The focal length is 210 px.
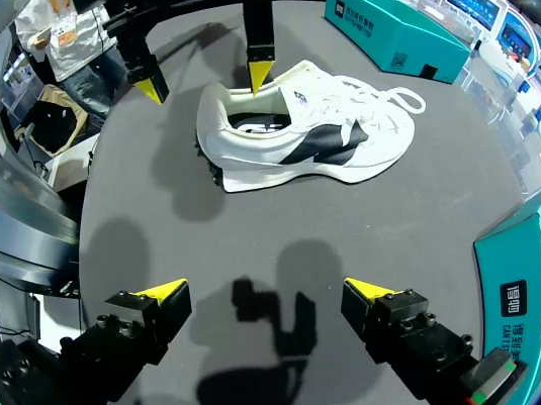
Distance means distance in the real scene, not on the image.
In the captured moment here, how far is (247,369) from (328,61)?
0.546m

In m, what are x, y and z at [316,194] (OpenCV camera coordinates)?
(0.056, -0.010, 0.260)

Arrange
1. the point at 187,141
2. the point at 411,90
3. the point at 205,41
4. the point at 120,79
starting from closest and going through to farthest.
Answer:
the point at 187,141, the point at 411,90, the point at 205,41, the point at 120,79

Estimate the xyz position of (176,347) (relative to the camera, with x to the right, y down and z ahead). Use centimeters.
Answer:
(-10.8, 16.8, 18.8)

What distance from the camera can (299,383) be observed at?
173 mm

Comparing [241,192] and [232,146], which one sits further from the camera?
[241,192]

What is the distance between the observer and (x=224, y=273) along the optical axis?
225 mm

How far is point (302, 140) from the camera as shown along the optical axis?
0.660 feet

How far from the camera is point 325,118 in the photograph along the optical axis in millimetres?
191

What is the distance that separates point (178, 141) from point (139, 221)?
132mm

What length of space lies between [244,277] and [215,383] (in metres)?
0.137

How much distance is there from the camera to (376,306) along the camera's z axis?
0.231 ft

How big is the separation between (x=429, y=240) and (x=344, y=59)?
0.409m

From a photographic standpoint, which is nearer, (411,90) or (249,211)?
(249,211)

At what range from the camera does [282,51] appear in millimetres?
394

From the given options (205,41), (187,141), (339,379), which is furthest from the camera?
(205,41)

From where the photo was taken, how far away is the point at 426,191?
259 millimetres

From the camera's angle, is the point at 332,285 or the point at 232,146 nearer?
the point at 232,146

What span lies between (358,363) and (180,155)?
0.359 metres

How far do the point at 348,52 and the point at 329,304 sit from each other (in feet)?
1.733

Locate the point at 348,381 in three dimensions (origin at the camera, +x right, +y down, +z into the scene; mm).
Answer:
(91, 205, 170)

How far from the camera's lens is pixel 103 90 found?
63.8cm

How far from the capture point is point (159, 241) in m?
0.238
